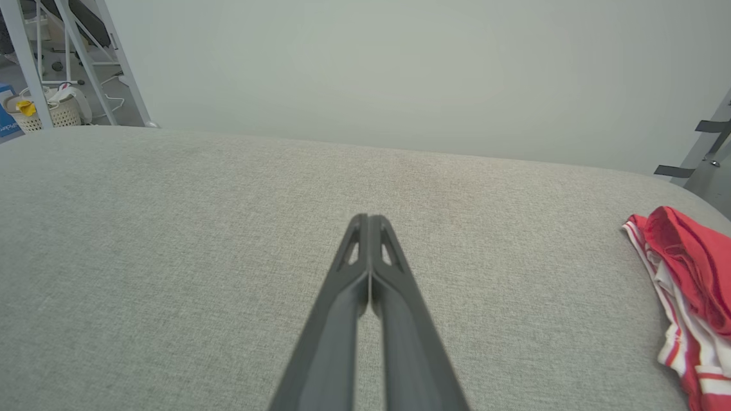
farther-by the garment at (705, 305) vs point (69, 388): 3 centimeters.
depth reading for point (42, 315): 21 centimeters.
point (453, 84) vs point (605, 347) closest: Point (605, 347).
nearer of point (709, 237) and point (598, 82): Point (709, 237).
